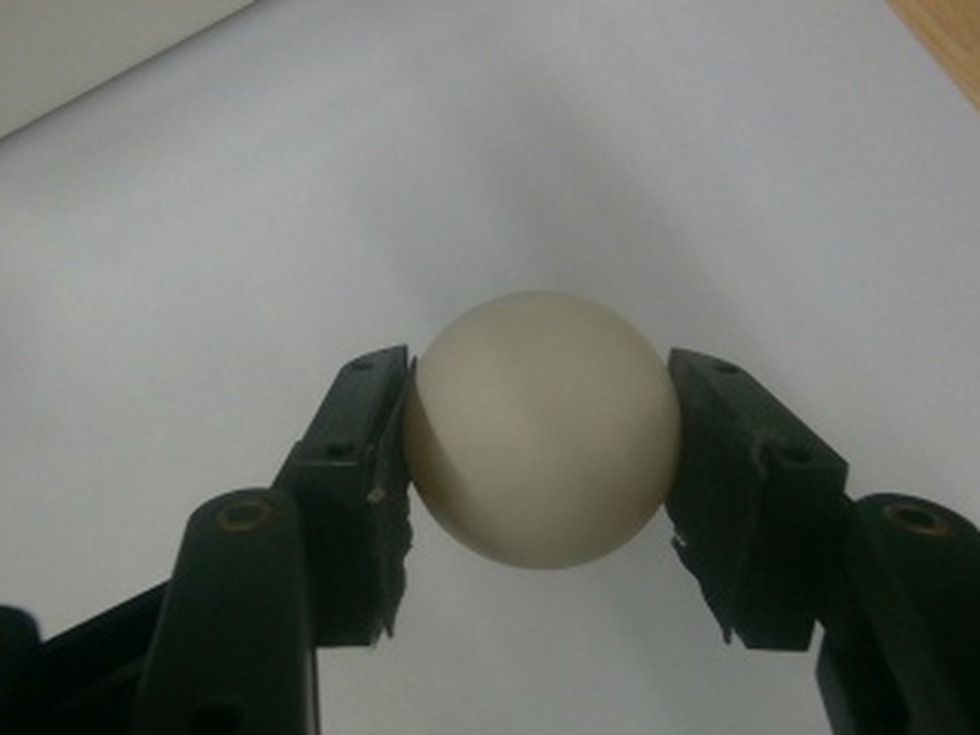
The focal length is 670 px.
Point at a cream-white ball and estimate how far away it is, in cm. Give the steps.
Location: (537, 427)
Opposite edges: (405, 430), (678, 430)
Apparent size = 678 - 405 = 273 px
True size: about 3.8 cm
Distance = focal length * true size / apparent size = 670 * 3.8 / 273 = 9.3 cm
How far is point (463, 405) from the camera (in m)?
0.090
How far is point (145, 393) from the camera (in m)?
0.236
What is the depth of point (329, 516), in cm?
7.6
